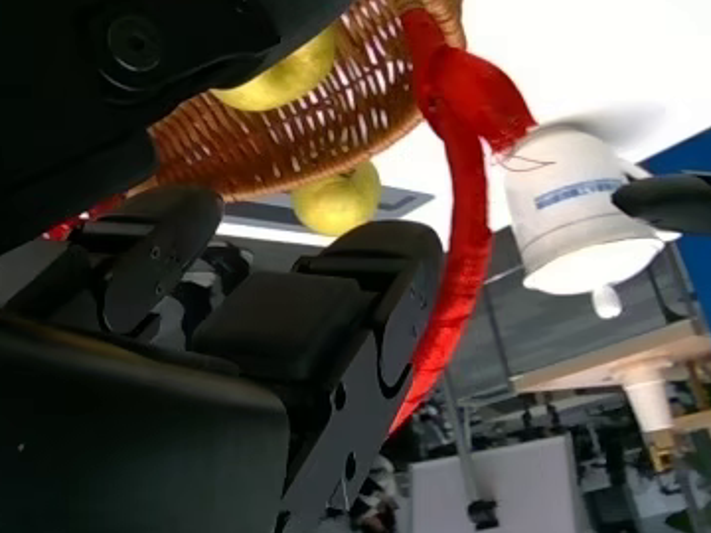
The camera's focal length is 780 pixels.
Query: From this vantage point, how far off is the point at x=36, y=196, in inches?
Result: Depth: 3.1 inches.
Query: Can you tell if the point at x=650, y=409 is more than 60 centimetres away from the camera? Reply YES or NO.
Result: YES
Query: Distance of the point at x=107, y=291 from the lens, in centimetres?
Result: Depth: 12.3 centimetres.
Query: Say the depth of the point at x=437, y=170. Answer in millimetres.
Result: 569 millimetres or so.
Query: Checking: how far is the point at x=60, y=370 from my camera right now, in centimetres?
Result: Close to 6.5 centimetres.
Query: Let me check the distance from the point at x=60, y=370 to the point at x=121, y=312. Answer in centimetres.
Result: Straight line: 6.6 centimetres.
